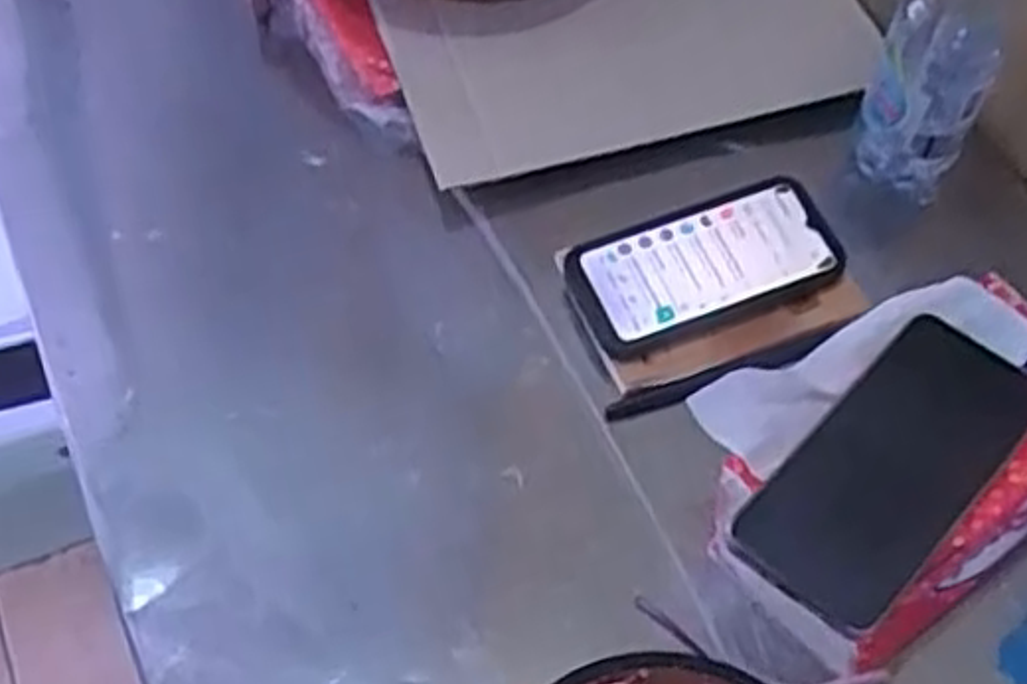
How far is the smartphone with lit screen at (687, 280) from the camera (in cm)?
70.6
